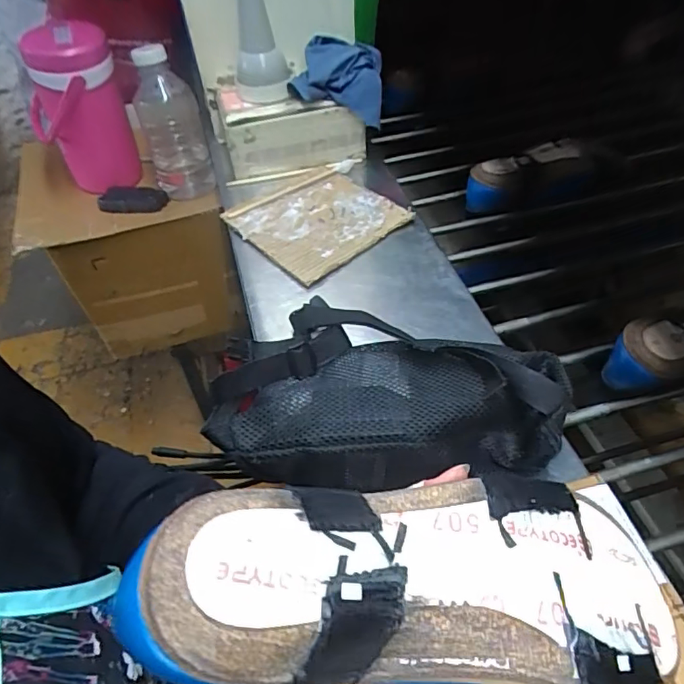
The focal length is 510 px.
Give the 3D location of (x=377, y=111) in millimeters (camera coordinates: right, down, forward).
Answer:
(50, -330, 736)

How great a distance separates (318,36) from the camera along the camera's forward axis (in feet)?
2.30

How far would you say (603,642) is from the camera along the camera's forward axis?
0.20m

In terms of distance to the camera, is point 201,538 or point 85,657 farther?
point 85,657

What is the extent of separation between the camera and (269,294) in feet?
1.91

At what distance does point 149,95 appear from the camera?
79.2 cm

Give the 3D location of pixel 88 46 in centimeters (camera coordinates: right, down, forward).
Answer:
(-35.8, -41.7, 72.7)

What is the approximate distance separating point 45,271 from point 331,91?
1.49m

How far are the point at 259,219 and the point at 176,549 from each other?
21.25 inches

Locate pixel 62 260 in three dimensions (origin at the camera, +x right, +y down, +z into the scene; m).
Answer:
(-0.461, -0.135, 0.851)

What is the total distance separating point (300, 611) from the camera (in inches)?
6.82

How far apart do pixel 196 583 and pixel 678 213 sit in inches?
32.13

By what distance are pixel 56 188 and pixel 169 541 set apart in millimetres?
885

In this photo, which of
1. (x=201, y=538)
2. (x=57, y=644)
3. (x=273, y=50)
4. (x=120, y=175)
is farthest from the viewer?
(x=120, y=175)

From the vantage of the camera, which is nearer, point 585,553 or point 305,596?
point 305,596

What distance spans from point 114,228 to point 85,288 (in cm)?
12.8

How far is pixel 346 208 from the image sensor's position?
26.15 inches

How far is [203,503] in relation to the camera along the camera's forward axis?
0.18 m

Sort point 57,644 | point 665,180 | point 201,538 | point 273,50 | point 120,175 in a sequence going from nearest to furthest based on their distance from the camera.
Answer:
1. point 201,538
2. point 57,644
3. point 273,50
4. point 665,180
5. point 120,175

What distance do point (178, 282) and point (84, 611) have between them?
0.74 meters

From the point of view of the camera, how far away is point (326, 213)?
65.6 cm

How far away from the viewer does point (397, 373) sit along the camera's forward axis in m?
0.41
